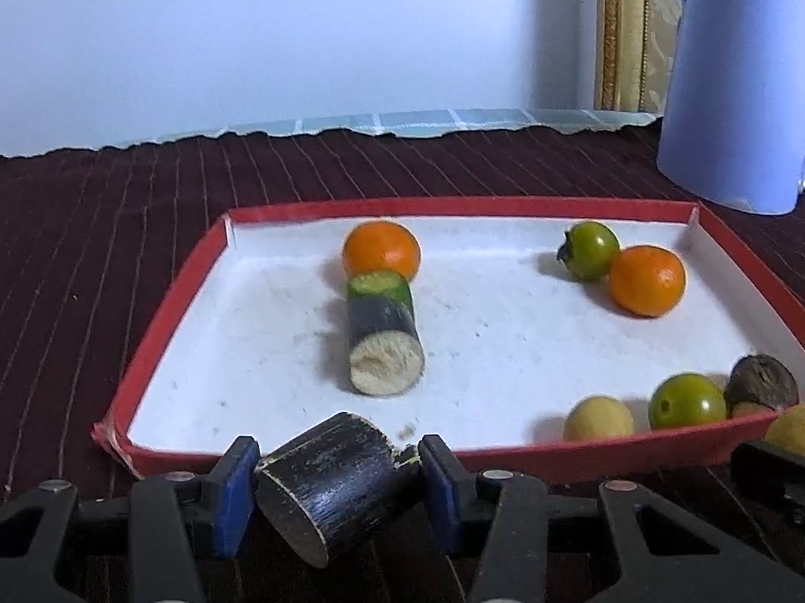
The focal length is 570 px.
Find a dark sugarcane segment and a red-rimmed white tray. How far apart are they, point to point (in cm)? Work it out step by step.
Dark sugarcane segment: at (333, 484), depth ~ 12.8 cm
Red-rimmed white tray: at (245, 344), depth ~ 28.8 cm
Offset in the image plane ~ 5.3 cm
Depth offset = 28.8 - 12.8 = 16.0 cm
Total distance = sqrt(offset in the image plane**2 + depth offset**2) = sqrt(5.3**2 + 16.0**2) = 16.9 cm
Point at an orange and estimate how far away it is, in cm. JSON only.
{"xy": [647, 279], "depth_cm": 26.6}
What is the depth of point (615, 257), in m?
0.284
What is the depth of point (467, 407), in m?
0.241
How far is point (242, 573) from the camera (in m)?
0.182
